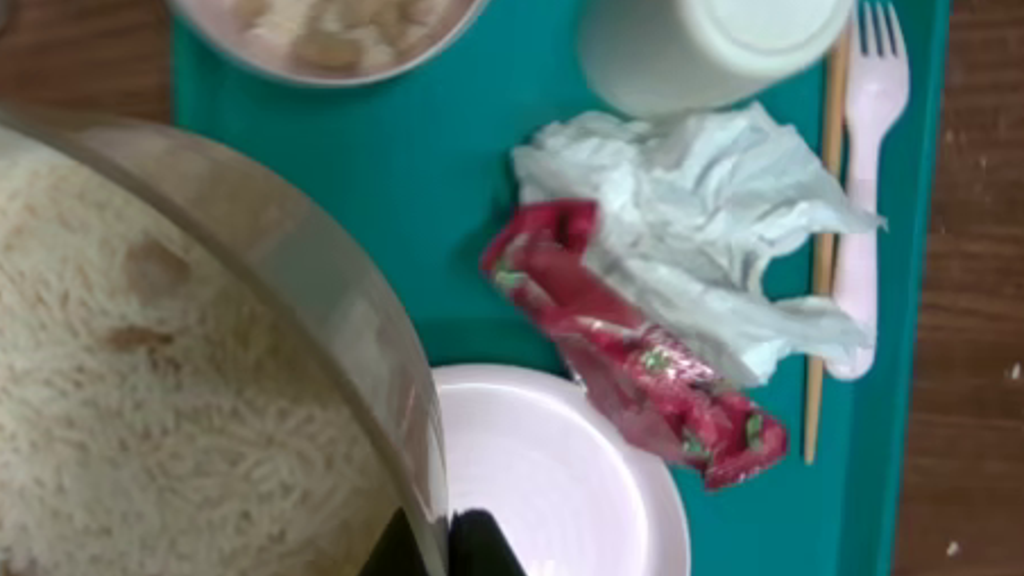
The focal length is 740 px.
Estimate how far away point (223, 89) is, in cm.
28.7
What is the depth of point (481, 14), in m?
0.290
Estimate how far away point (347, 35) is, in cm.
26.6
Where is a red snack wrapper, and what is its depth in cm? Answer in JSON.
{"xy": [660, 393], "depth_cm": 25.6}
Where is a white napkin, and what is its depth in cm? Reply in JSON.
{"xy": [717, 191], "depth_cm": 28.0}
